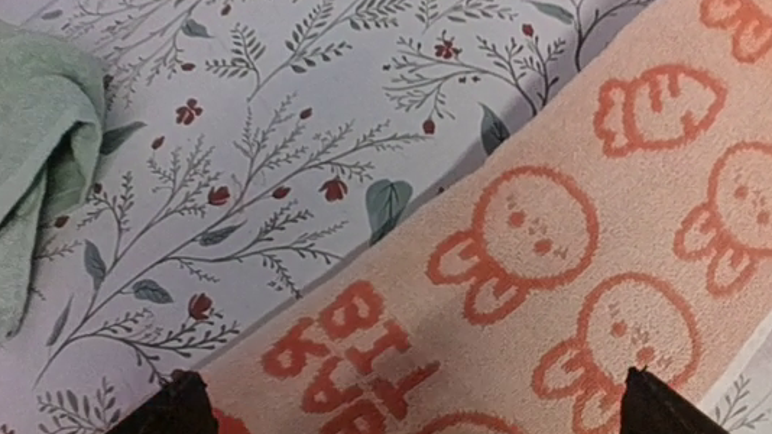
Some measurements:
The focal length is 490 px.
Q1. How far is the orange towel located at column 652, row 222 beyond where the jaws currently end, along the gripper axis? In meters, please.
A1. 0.088 m

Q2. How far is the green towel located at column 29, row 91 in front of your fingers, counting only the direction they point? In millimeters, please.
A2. 143 mm

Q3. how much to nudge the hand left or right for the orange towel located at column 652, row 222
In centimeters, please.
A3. right by 9.3 cm

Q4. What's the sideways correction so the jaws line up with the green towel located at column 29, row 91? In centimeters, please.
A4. left by 21.2 cm

